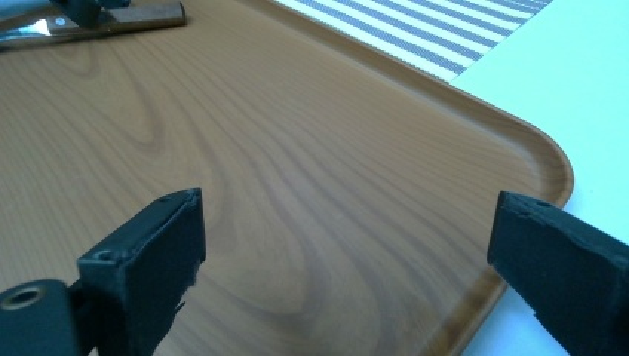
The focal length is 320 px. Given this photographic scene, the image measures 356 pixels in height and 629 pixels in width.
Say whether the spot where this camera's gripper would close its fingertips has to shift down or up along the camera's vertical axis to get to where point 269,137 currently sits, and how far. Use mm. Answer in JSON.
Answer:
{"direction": "up", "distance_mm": 29}

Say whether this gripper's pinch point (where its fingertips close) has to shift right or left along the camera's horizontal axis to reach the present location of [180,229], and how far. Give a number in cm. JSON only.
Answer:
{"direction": "left", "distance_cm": 3.9}

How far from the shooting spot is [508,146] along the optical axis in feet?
0.55

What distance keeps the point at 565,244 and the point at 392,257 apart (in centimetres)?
7.2

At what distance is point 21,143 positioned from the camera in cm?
18.5

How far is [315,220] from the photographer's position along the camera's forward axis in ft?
0.48

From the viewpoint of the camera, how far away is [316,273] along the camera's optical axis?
0.427ft

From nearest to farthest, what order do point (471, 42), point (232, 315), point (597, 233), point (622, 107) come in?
point (597, 233)
point (232, 315)
point (622, 107)
point (471, 42)

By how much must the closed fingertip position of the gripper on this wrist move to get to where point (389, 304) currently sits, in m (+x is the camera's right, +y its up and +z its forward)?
(0.020, -0.042, 0.009)

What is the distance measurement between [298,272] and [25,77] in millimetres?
245

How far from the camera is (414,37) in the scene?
0.25m

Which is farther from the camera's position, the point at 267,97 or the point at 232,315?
the point at 267,97

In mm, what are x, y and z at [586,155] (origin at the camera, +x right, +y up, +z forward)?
(143, 12, 168)

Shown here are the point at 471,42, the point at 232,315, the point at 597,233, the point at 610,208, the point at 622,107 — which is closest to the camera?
the point at 597,233

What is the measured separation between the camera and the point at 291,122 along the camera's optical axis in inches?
7.32

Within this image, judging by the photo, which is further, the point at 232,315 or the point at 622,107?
the point at 622,107

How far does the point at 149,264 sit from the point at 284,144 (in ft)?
0.40

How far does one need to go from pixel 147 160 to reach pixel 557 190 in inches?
7.95

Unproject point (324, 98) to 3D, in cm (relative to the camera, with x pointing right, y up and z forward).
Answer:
(0.6, 4.9, 19.8)

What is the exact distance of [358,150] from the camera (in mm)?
171

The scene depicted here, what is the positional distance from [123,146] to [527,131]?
217mm

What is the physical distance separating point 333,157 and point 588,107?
15.8 cm

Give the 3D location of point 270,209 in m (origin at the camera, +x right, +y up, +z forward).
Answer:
(-0.020, -0.015, 0.150)

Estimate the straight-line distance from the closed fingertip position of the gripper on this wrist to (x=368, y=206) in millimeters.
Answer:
41

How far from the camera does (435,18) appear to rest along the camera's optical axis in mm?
264

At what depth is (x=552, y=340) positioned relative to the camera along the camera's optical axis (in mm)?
115

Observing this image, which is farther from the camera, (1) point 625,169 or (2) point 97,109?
(2) point 97,109
